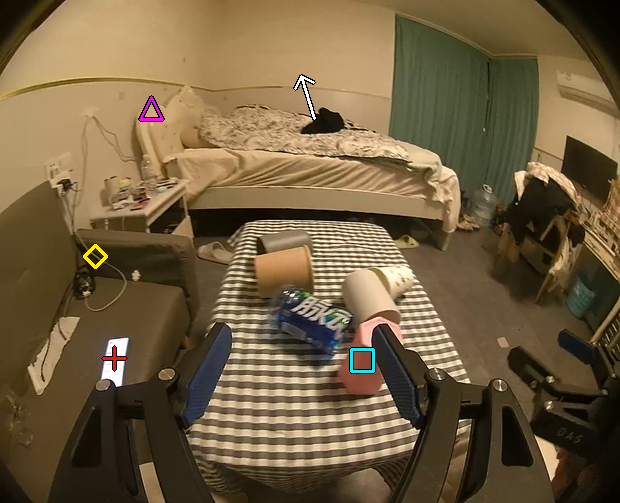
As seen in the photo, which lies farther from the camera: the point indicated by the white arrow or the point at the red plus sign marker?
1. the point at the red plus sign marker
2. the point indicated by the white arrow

2

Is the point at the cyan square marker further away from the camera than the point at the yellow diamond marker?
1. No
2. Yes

1

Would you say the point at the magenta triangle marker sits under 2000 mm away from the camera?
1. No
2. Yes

2

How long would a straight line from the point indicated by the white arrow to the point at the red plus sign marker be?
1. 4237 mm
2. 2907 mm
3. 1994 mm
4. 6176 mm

2

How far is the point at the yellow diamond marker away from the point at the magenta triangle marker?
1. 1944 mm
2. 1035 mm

2

